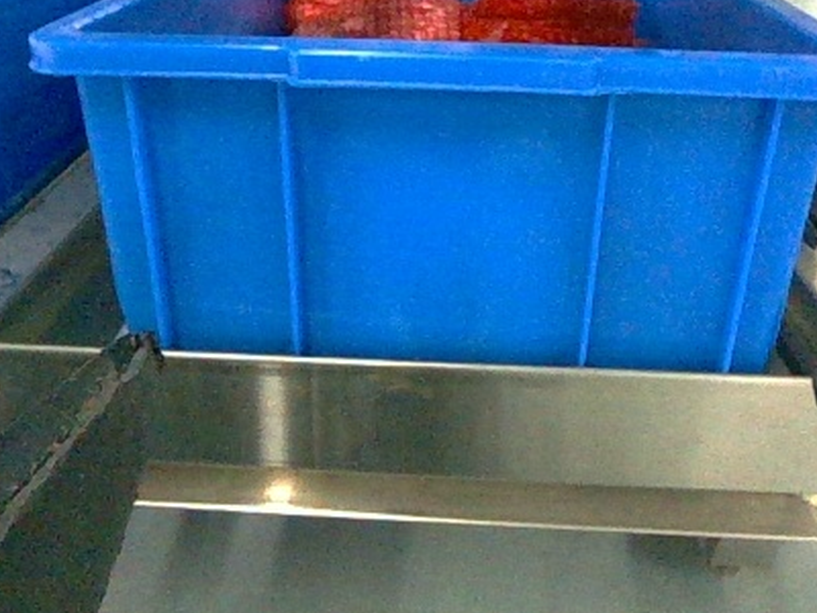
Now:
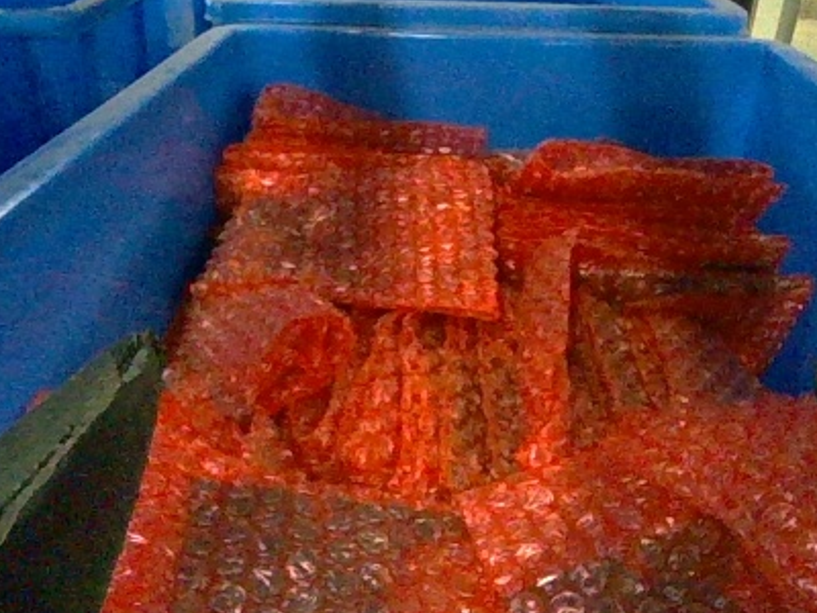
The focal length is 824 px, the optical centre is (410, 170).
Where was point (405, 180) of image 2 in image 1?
[406, 5]
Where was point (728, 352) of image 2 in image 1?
hidden
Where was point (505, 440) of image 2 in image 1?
hidden
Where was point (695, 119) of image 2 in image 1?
out of view
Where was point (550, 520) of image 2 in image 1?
hidden
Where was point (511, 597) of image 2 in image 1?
hidden
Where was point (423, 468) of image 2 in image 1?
hidden
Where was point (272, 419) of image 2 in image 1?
hidden
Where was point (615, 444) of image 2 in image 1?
hidden
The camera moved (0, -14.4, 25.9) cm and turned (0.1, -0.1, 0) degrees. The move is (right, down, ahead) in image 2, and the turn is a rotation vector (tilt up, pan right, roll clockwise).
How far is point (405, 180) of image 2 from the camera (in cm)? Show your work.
Match in image 1: (406, 5)
Lens distortion: small
Corrected for the turn = (406, 5) rotated by (-0.1, 0.1, 0) degrees = (407, 6)
Disparity in y = 6 - 180 = -174 px
Pixels from centre = 6 - 170 = -164 px
Depth = (focal length · move down - pixels from centre · move ahead) / disparity = (824 · (-14.4) - (-164) · 25.9) / (-174) = (-11865.6 - (-4247.6)) / (-174) = -7618 / (-174) = 43.8 cm
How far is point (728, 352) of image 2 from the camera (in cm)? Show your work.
Match in image 1: hidden, so can't triangulate
Depth by eye ≈ 38.4 cm
